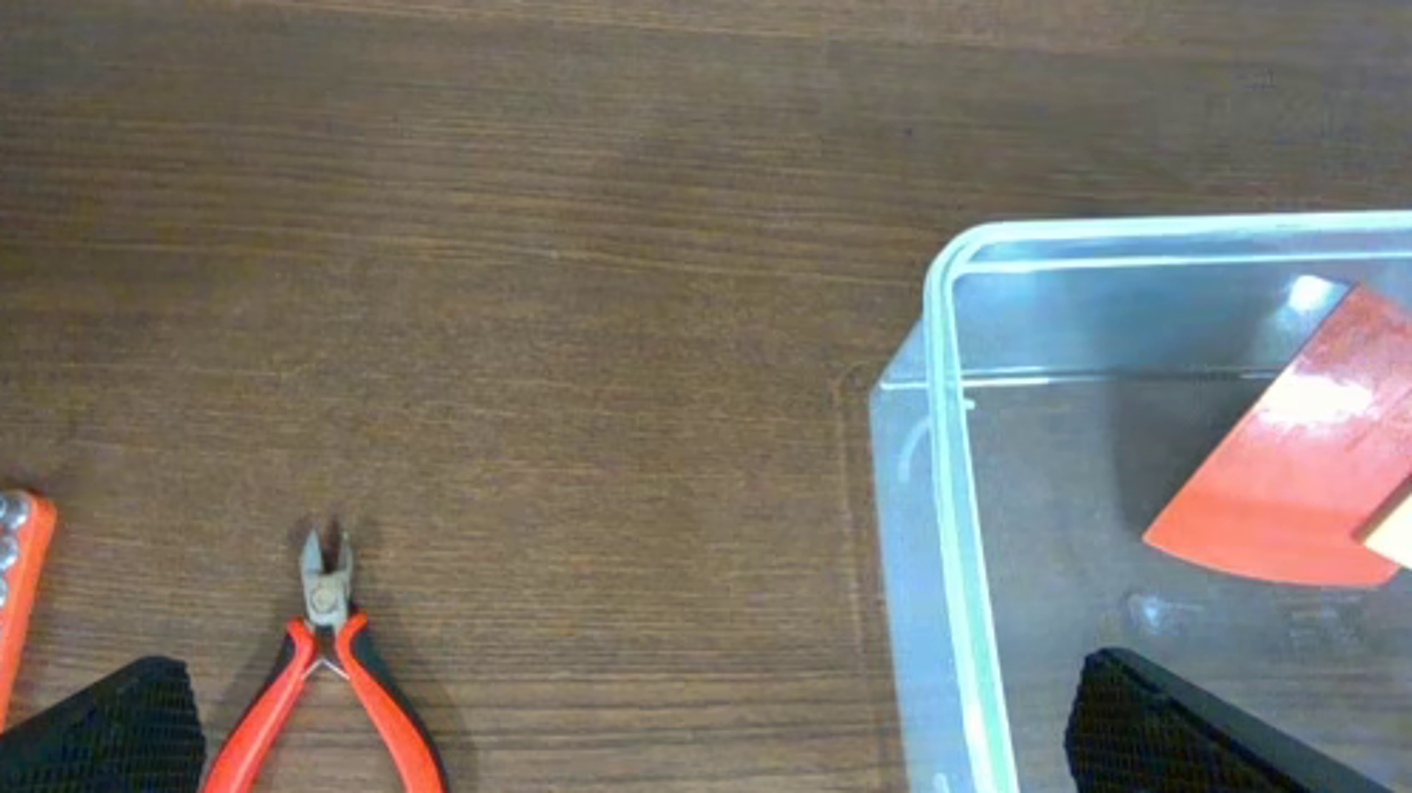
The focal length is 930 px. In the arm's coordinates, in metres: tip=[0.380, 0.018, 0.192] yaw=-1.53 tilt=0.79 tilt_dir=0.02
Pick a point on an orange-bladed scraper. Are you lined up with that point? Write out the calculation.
Orange-bladed scraper: at (1367, 430)
Where the gripper would land, going straight down: (623, 702)
Error right in the picture ≈ 0.223 m
Error up in the picture ≈ 0.078 m
Picture right, in the arm's axes = (cos(yaw), sin(yaw)) = (cos(-1.53), sin(-1.53)) = (0.041, -0.999)
Picture up, in the arm's axes = (-sin(yaw), cos(yaw)) = (0.999, 0.041)
Move = error right * picture right + error up * picture up = 0.223 * (0.041, -0.999) + 0.078 * (0.999, 0.041) = (0.087, -0.220) m
Target = tip + move = (0.380, 0.018) + (0.087, -0.220) = (0.467, -0.202) m
Length of the move = sqrt(0.087^2 + (-0.220)^2) = 0.237 m
Lined up (within 0.02 m)? 0.237 >= 0.02, so no
